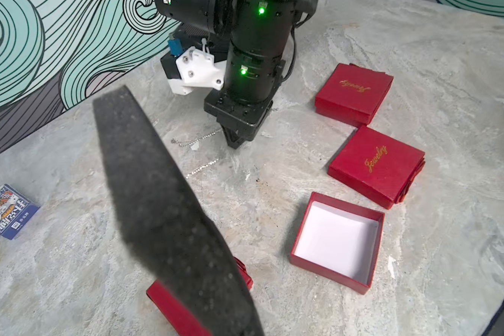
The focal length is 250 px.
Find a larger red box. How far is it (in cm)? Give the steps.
Pixel: (376, 164)
Edges: (360, 193), (392, 138)
Size in the image = √((392 - 360)² + (193 - 138)²) = 64 px
Real size ≈ 8.5 cm
Depth = focal length × real size / size in the image = 250 × 8.5 / 64 = 33.2 cm
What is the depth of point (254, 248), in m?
0.32
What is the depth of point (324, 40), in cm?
51.9
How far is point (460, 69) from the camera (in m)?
0.41
